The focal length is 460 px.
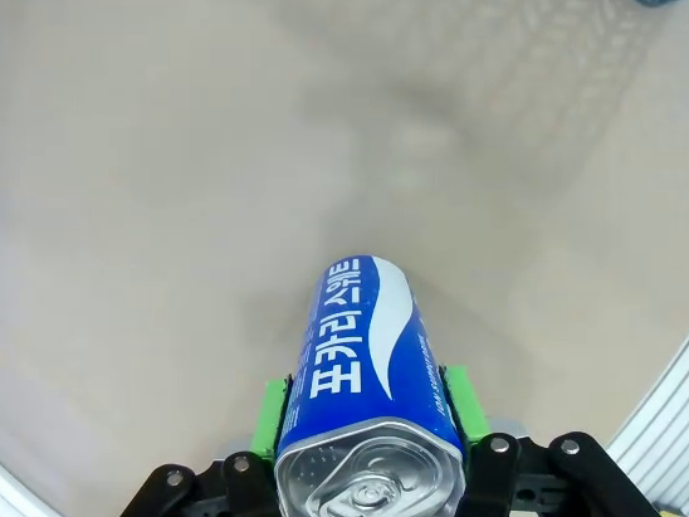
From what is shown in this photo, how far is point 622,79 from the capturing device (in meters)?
0.212

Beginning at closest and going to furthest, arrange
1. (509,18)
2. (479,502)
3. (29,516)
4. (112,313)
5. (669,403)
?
(479,502)
(509,18)
(112,313)
(29,516)
(669,403)

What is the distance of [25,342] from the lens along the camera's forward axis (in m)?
0.254

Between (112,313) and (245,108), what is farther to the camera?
(112,313)

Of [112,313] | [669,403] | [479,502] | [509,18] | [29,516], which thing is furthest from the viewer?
[669,403]

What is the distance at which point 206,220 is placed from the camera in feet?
0.771

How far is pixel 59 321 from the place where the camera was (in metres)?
0.250

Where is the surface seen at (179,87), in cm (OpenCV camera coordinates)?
(-8.8, -9.1, 22.2)

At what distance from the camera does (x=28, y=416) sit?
10.48 inches

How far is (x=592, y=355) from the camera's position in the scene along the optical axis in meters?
0.243

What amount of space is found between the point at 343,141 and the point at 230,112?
6.1 cm

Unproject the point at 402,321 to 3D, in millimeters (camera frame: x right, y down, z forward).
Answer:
(18, 20, 142)

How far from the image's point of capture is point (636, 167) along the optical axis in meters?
0.221

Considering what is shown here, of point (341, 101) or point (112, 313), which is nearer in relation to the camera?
point (341, 101)

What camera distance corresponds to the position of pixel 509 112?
8.64 inches

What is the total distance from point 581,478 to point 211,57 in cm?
23.9

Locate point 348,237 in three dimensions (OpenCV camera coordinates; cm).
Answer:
(0.2, -1.1, 23.4)

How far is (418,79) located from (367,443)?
0.182 metres

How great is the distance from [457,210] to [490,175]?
2.6cm

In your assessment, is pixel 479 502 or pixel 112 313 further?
pixel 112 313

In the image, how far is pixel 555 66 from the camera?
21.3cm

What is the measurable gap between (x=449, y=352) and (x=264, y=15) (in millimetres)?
208

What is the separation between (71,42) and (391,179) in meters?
0.207
